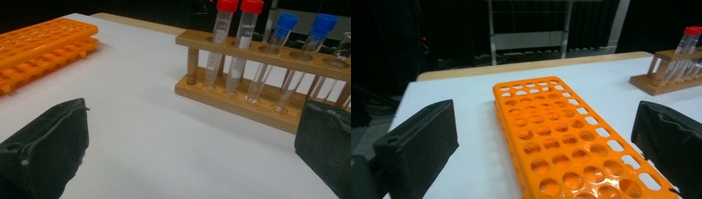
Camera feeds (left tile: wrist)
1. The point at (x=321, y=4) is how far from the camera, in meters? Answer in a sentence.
Looking through the camera, the point at (x=321, y=4) is about 1.533 m away.
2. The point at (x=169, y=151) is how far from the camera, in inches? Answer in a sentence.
The z-distance from the camera to the point at (x=169, y=151) is 8.9 in.
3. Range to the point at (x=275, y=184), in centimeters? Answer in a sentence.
The distance between the lens and the point at (x=275, y=184) is 19.9 cm.
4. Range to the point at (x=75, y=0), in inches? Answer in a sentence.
From the viewpoint of this photo, the point at (x=75, y=0) is 51.9 in away.
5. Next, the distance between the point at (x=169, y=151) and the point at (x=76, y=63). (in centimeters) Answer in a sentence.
The direct distance between the point at (x=169, y=151) and the point at (x=76, y=63) works out to 26.5 cm.
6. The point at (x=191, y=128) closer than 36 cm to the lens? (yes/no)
Yes
